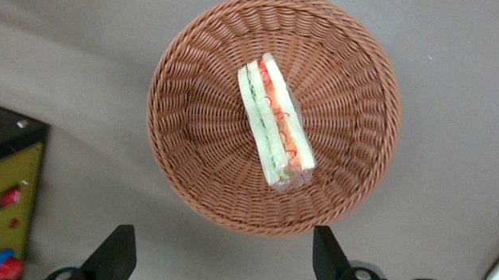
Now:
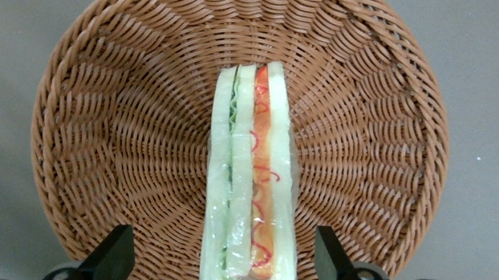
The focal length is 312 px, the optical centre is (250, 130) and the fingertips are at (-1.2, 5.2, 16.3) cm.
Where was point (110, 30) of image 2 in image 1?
[171, 75]
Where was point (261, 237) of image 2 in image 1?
[288, 146]
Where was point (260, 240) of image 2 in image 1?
[288, 147]
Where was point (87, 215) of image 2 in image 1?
[195, 185]
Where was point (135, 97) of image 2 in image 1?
[196, 107]
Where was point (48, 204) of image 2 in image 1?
[173, 184]
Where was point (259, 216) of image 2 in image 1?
[284, 136]
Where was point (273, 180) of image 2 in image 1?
[286, 116]
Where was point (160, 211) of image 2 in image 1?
[236, 171]
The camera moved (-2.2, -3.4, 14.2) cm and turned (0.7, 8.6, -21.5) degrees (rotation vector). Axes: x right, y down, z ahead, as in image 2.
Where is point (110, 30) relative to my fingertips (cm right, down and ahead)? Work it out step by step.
In image 1: (171, 75)
Lens distortion: small
Corrected for the turn = (171, 75) rotated by (-0.7, -8.6, 21.5) degrees = (147, 41)
Parallax in x = 147 − 110 = 37 px
Pixels from centre = 147 − 250 = -103 px
Depth = (focal length × move right − pixels from centre × move ahead) / parallax = (312 × (-2.2) − (-103) × 14.2) / 37 = (-686.4 − (-1462.6)) / 37 = 776.2 / 37 = 21.0 cm
Right of the camera = (x − centre x) × depth / focal length = (110 − 250) × 21.0 / 312 = -9.4 cm
Down from the camera = (y − centre y) × depth / focal length = (30 − 130) × 21.0 / 312 = -6.7 cm
Offset = (right, down, depth) − fingertips = (-9.4, -6.7, 21.0) − (-1.2, 5.2, 16.3) = (-8.2, -11.9, 4.7) cm
Between the fingers? no
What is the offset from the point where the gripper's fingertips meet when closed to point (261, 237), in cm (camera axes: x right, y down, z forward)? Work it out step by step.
In image 1: (288, 146)
Lens distortion: small
Corrected for the turn = (288, 146) rotated by (-0.7, -8.6, 21.5) degrees = (233, 154)
Parallax in y = 154 − 237 = -83 px
Pixels from centre = 154 − 130 = 24 px
Depth = (focal length × move down − pixels from centre × move ahead) / parallax = (312 × (-3.4) − 24 × 14.2) / (-83) = (-1060.8 − 340.8) / (-83) = -1401.6 / (-83) = 16.9 cm
Right of the camera = (x − centre x) × depth / focal length = (261 − 250) × 16.9 / 312 = 0.6 cm
Down from the camera = (y − centre y) × depth / focal length = (237 − 130) × 16.9 / 312 = 5.8 cm
Offset = (right, down, depth) − fingertips = (0.6, 5.8, 16.9) − (-1.2, 5.2, 16.3) = (1.8, 0.6, 0.6) cm
Between the fingers? yes
